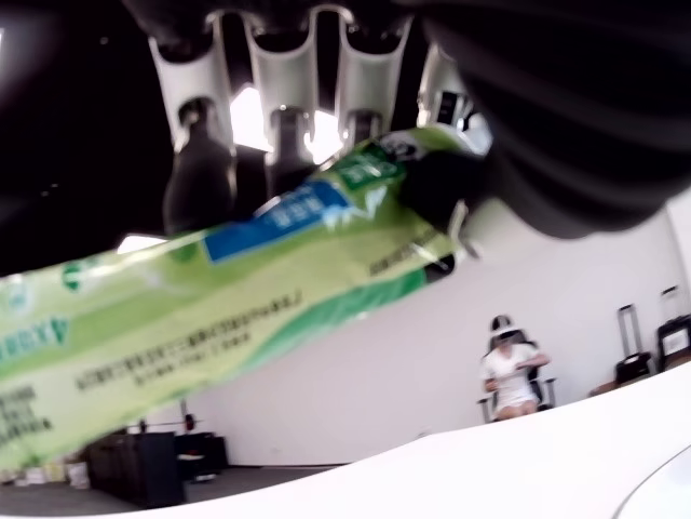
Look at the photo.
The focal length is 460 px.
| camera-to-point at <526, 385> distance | 9.2ft |
